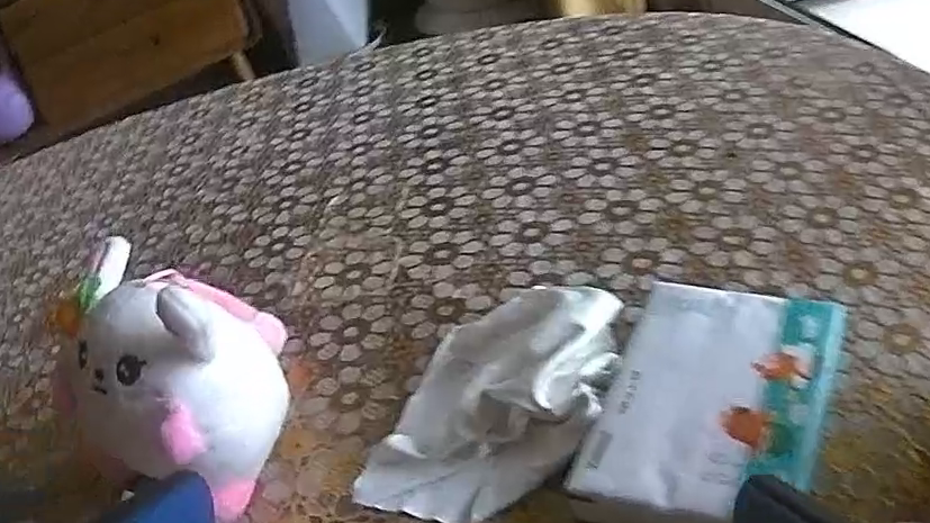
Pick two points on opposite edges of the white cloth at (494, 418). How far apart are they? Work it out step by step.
Real size ≈ 11.3 cm
Edges: (430, 519), (579, 287)
Size in pixels = √((579 − 430)² + (519 − 287)²) = 276 px
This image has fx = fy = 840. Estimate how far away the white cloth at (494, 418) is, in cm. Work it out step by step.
Distance from the camera = focal length × real size / size in pixels = 840 × 11.3 / 276 = 34.4 cm
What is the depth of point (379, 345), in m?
0.404
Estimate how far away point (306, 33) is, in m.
1.807
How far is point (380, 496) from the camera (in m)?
0.330
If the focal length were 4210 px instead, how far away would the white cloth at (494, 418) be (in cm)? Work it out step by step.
Distance from the camera = focal length × real size / size in pixels = 4210 × 11.3 / 276 = 172.4 cm
